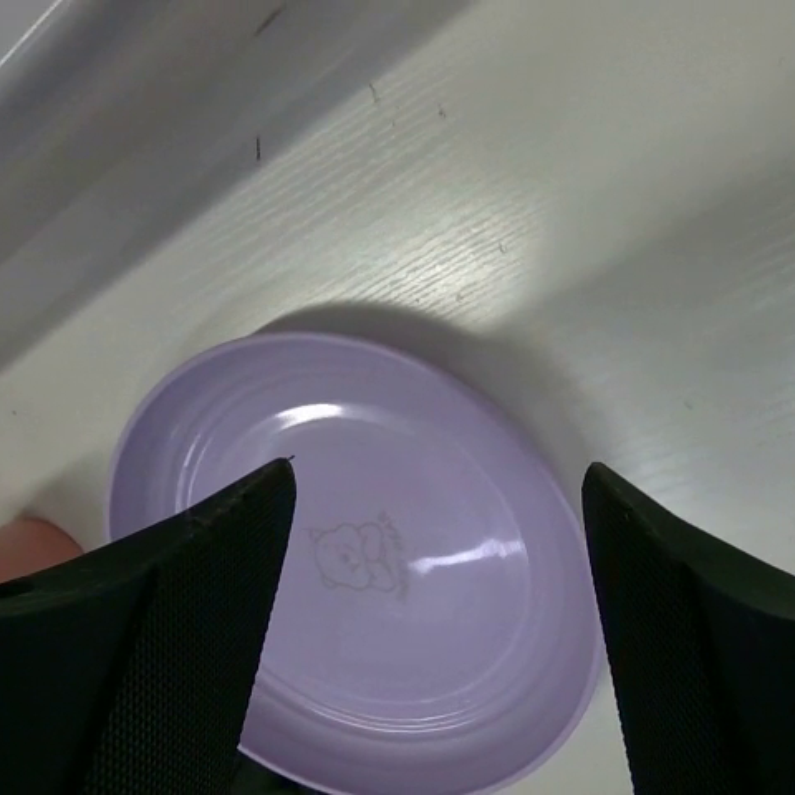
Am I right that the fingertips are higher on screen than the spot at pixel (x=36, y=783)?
Yes.
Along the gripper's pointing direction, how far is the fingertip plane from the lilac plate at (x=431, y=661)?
0.7cm.
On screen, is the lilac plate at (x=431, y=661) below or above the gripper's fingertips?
Below.
